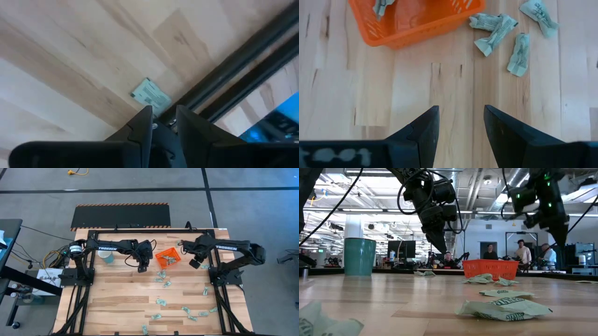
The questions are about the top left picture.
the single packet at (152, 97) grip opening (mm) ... 32
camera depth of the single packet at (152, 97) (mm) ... 222
